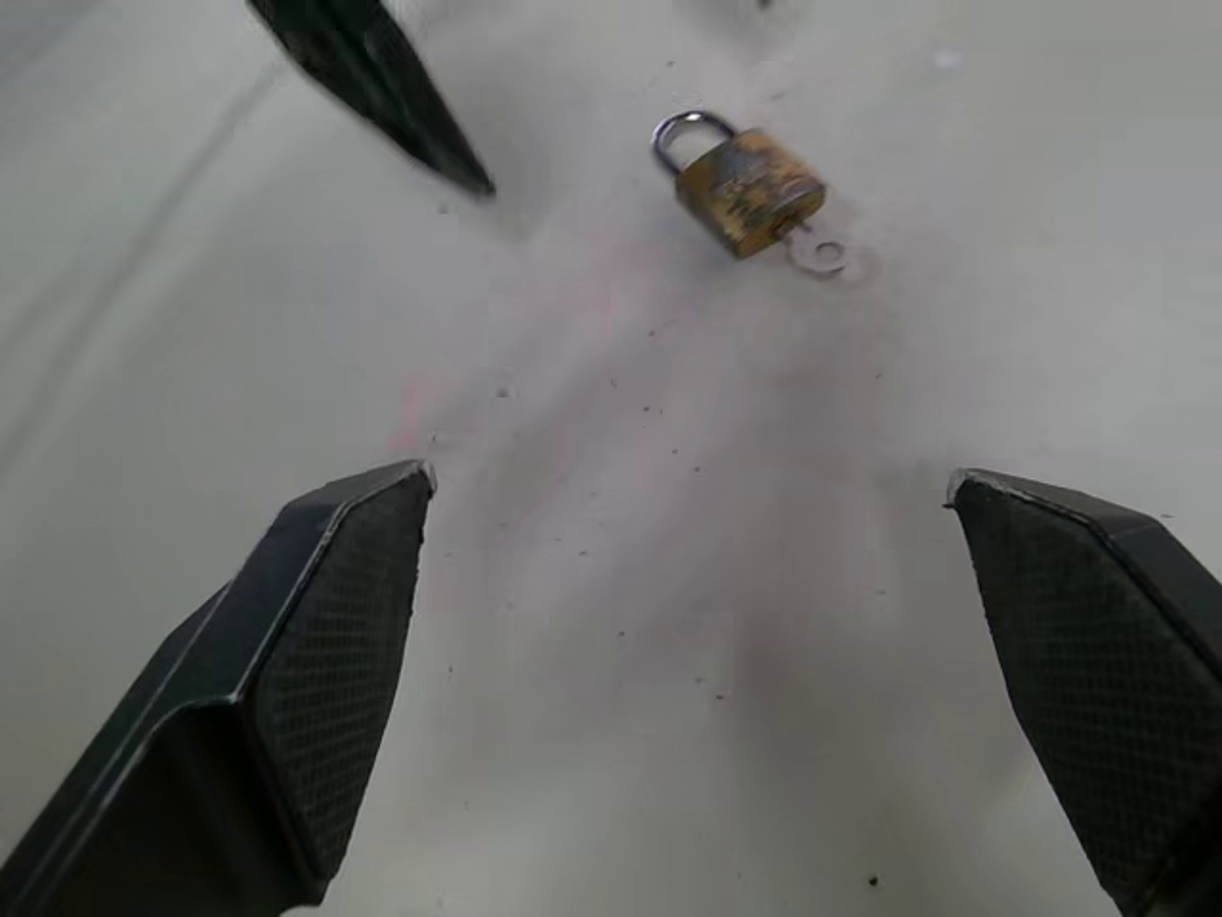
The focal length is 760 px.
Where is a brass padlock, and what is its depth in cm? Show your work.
Position in the image: (749, 190)
Edges: (692, 213), (768, 137)
Size in pixels = sqrt((768 - 692)^2 + (213 - 137)^2) = 107 px
Physical size: about 2.0 cm
Depth = focal length * physical size / size in pixels = 760 * 2.0 / 107 = 14.2 cm
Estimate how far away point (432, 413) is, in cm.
14.7
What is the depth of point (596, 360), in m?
0.14
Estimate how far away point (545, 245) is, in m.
0.16
